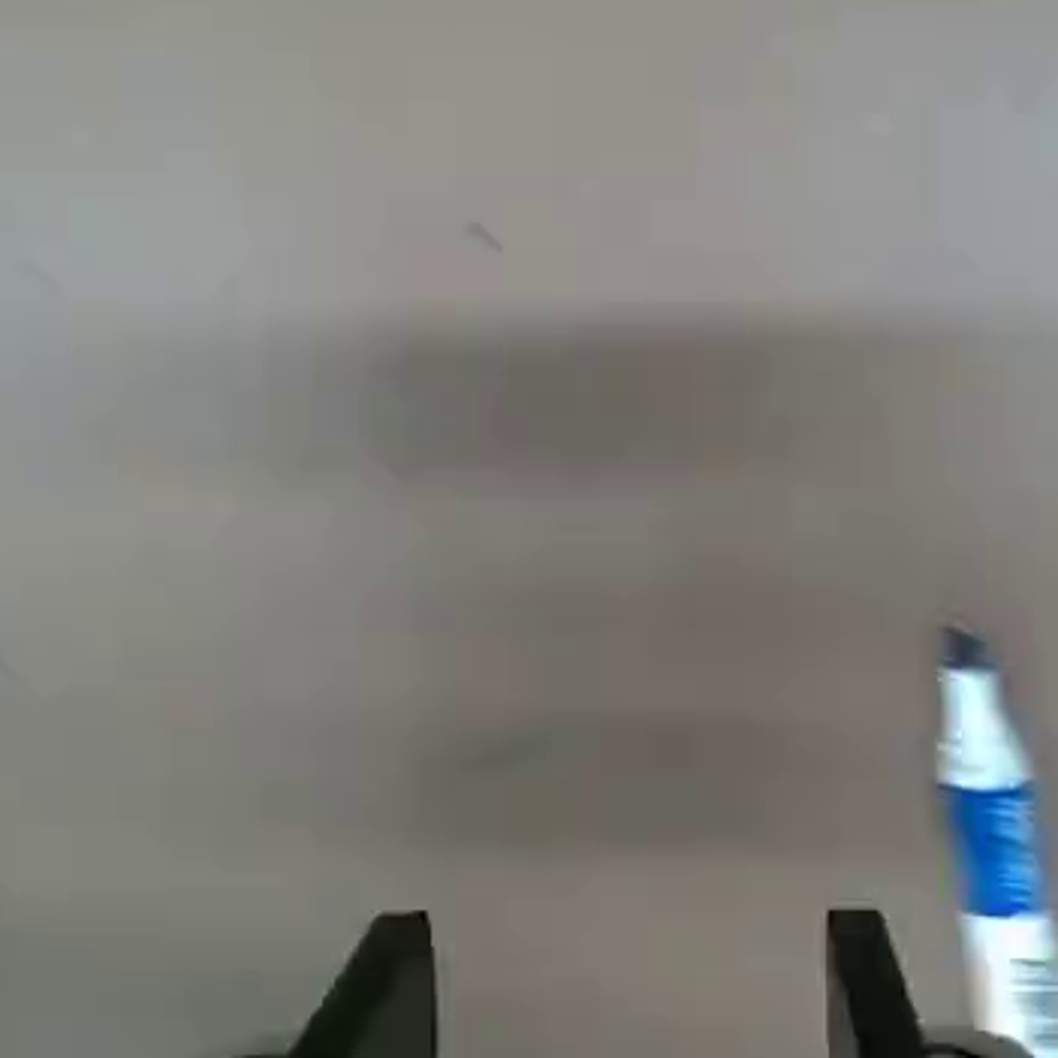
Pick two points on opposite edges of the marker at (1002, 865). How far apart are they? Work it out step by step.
Real size ≈ 1.9 cm
Opposite edges: (956, 873), (1045, 859)
Apparent size = √((1045 − 956)² + (873 − 859)²) = 90 px
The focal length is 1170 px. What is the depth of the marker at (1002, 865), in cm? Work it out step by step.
Depth = focal length × real size / apparent size = 1170 × 1.9 / 90 = 24.7 cm
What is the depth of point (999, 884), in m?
0.24
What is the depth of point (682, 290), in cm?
23.5
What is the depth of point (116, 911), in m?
0.29
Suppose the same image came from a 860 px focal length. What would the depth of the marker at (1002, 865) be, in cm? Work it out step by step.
Depth = focal length × real size / apparent size = 860 × 1.9 / 90 = 18.2 cm
